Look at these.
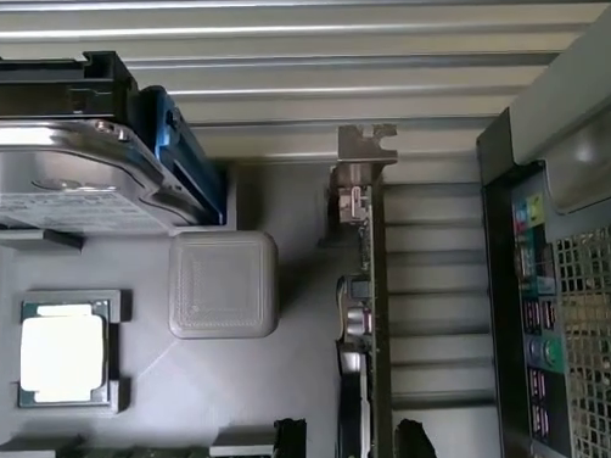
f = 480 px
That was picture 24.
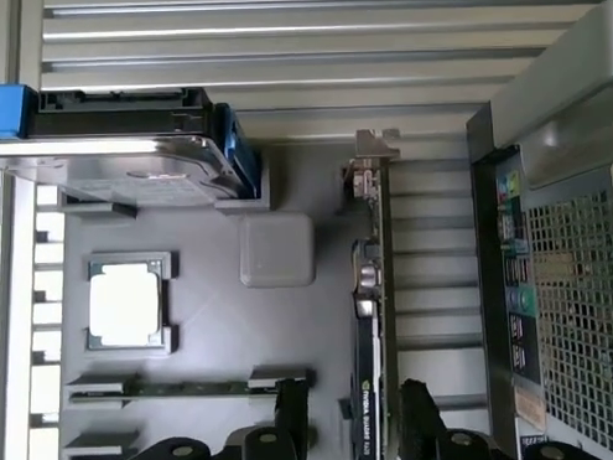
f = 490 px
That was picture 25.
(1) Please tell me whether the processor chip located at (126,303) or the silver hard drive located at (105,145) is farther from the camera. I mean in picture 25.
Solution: the processor chip
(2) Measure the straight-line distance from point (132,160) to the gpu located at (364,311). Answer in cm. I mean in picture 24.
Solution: about 10.3 centimetres
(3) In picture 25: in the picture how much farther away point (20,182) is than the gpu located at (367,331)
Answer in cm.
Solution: about 9.1 centimetres
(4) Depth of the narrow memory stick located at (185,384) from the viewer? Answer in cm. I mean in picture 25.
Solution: about 31.2 centimetres
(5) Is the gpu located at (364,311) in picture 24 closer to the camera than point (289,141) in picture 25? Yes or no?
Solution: yes
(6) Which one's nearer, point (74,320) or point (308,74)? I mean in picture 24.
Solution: point (74,320)
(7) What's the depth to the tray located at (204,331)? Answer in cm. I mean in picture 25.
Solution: about 32.0 centimetres
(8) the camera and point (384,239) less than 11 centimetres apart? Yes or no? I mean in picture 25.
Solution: no
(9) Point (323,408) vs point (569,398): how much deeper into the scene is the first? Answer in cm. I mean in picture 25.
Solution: about 7.4 centimetres
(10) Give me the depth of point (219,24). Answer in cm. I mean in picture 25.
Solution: about 34.6 centimetres
